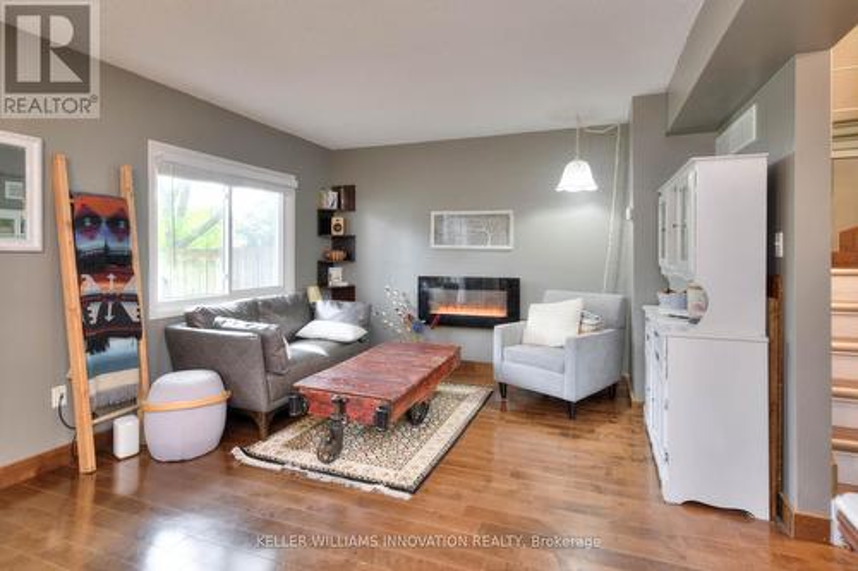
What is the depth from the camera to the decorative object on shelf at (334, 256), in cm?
520.3
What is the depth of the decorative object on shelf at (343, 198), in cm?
521.9
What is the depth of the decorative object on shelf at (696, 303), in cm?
239.3
